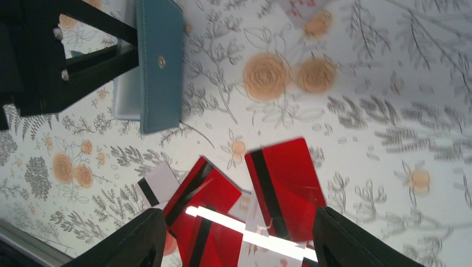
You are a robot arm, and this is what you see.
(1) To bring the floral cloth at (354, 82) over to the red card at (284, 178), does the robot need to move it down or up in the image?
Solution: down
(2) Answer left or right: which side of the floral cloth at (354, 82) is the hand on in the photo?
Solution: left
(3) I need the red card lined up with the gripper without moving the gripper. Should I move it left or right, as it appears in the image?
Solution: left
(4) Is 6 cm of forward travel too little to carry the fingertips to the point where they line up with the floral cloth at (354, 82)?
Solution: yes
